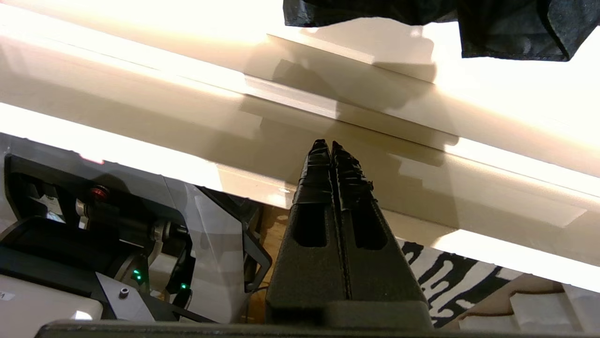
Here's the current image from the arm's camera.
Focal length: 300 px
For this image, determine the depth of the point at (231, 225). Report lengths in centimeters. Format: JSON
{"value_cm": 48.4}
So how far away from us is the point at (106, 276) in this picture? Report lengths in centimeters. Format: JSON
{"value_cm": 38.2}
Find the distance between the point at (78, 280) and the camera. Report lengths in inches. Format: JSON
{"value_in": 14.3}
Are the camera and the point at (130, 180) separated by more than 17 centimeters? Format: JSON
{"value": true}
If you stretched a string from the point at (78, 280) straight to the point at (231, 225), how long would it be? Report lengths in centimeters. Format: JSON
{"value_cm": 20.4}
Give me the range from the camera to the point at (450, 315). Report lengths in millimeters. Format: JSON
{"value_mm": 1049}
